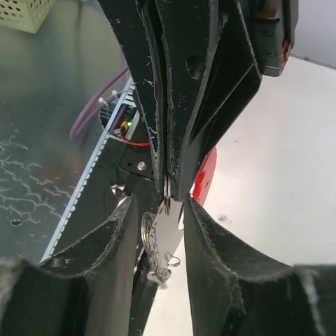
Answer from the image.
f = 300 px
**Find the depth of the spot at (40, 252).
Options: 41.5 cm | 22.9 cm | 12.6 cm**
41.5 cm

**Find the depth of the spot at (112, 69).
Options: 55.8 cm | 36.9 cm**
55.8 cm

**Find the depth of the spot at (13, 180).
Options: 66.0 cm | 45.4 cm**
45.4 cm

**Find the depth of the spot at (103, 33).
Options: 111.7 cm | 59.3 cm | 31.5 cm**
59.3 cm

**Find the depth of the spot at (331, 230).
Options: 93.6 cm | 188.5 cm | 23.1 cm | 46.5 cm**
46.5 cm

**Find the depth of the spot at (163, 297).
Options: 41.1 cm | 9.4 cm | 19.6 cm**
41.1 cm

